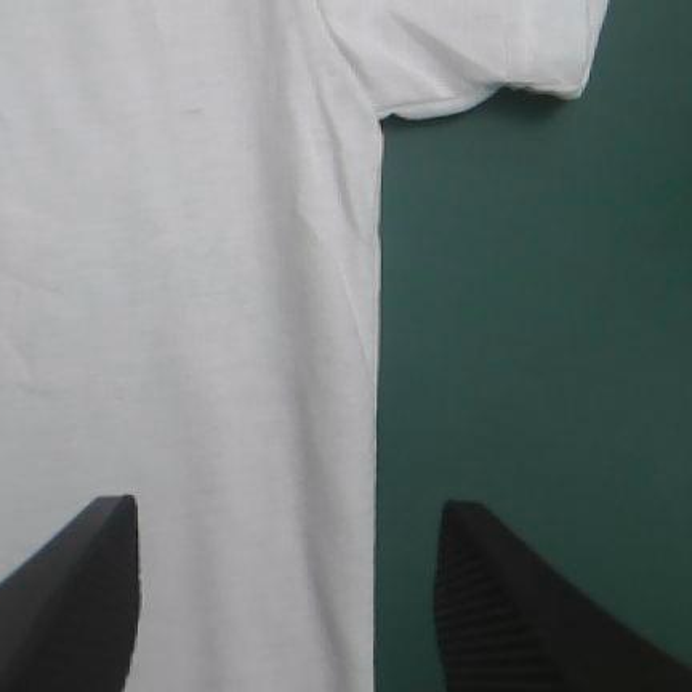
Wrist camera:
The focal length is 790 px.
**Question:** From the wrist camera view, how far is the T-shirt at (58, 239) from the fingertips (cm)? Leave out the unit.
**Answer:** 14.6

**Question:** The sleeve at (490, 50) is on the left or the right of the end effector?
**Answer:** right

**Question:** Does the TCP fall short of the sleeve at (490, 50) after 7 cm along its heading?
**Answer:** Yes

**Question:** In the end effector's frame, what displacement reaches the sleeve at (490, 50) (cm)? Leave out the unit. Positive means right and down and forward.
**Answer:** 6.1, -7.2, 15.0

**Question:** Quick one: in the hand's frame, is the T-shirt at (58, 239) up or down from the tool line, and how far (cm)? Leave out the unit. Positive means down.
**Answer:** -2.0

